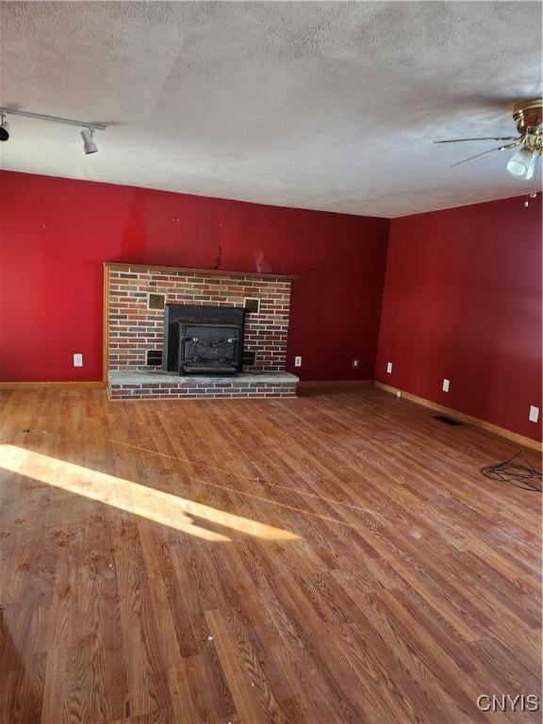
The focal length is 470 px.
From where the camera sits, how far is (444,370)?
17.0 feet

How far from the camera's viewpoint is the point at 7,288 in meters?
4.80

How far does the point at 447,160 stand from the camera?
3.30 m

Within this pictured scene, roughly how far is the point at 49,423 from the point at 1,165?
8.12 ft

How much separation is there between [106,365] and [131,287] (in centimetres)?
90

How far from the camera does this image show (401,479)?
129 inches

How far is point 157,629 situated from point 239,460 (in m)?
1.71

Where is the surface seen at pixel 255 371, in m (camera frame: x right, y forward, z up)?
(-0.20, 5.71, -0.12)

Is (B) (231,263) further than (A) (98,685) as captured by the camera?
Yes

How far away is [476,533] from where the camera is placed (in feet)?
8.60

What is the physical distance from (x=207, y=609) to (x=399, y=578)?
0.89 meters

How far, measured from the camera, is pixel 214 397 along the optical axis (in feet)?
17.0

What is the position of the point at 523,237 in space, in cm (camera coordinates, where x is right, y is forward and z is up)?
(229, 426, 113)

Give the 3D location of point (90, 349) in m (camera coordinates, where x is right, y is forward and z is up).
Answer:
(-1.99, 5.18, 0.14)

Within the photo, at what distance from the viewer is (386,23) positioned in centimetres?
165

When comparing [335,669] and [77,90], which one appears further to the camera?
[77,90]

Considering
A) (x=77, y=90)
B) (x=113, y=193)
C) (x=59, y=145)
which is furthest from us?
(x=113, y=193)

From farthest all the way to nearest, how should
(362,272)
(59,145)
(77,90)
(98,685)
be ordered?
(362,272) → (59,145) → (77,90) → (98,685)

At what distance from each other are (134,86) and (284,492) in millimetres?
2397

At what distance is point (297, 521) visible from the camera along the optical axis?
262 centimetres

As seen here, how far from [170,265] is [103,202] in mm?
938

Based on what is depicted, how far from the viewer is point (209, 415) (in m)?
4.51

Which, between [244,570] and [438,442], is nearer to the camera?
[244,570]
